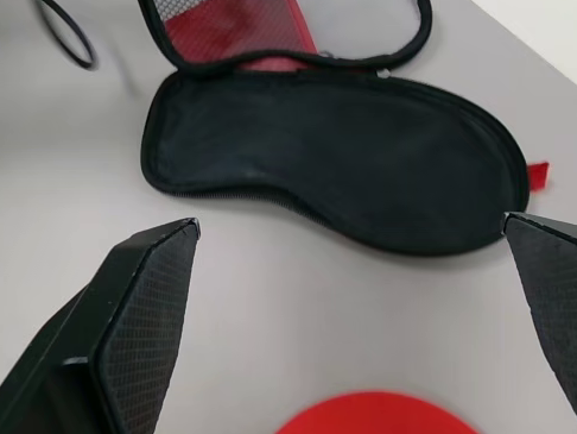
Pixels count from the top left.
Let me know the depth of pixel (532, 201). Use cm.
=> Maybe 29.6 centimetres.
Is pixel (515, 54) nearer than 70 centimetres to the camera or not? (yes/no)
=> yes
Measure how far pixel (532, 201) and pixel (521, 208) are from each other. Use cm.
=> Around 1.6 centimetres.
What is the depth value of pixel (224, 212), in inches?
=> Somewhere near 10.9 inches.
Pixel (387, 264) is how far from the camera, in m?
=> Pixel (387, 264) sits about 0.263 metres away.
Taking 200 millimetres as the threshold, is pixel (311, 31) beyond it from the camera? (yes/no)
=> yes
